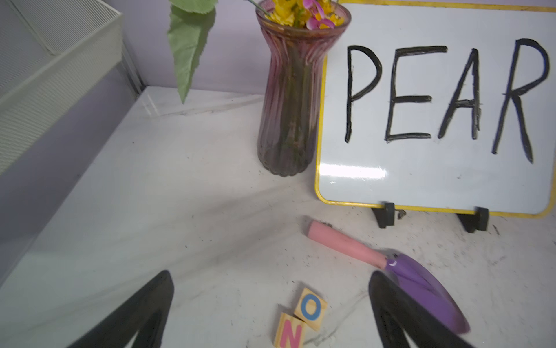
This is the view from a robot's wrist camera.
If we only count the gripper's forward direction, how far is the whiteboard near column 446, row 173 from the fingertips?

19.4 centimeters

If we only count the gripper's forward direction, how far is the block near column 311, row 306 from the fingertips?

7.4 centimeters

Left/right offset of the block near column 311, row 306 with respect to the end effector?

Right by 4.5 centimeters

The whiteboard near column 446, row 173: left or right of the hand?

Right

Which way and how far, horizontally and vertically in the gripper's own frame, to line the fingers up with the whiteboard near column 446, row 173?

Right by 25.7 centimeters, then down by 4.4 centimeters

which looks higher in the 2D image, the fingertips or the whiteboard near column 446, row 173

The whiteboard near column 446, row 173

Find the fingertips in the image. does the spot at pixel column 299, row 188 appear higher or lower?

Higher

